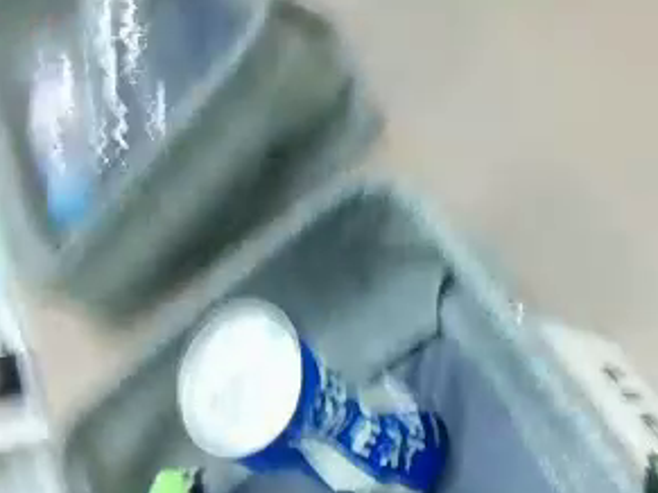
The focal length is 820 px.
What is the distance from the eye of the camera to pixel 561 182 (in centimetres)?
40.5

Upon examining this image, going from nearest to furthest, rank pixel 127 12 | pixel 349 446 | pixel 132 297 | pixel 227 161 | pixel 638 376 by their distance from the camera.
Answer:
pixel 349 446
pixel 638 376
pixel 227 161
pixel 132 297
pixel 127 12

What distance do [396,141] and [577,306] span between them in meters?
0.152

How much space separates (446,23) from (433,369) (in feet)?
0.728

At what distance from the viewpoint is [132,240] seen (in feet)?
1.459

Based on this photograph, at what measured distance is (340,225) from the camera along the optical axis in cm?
37.1

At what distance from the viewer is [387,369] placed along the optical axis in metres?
0.402

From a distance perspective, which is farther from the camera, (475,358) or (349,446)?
(475,358)

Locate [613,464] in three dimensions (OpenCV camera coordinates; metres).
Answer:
(0.096, 0.075, 0.258)

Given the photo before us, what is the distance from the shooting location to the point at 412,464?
1.128 feet

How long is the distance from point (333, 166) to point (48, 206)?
0.683ft

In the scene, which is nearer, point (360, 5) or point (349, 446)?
point (349, 446)

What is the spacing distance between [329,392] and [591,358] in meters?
0.133

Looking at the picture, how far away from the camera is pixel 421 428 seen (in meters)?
0.353

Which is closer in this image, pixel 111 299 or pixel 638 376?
pixel 638 376

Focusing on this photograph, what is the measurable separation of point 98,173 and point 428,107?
9.00 inches

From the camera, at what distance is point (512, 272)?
399mm

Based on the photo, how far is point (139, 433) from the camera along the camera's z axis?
1.346 ft

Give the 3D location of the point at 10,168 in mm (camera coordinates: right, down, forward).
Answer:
(-224, -54, 539)

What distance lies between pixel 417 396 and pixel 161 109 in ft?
0.967

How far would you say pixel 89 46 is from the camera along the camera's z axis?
631 millimetres

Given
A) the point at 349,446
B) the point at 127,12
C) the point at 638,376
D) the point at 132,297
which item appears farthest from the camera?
the point at 127,12

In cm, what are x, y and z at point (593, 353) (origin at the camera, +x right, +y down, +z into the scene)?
(12.1, 5.0, 36.0)
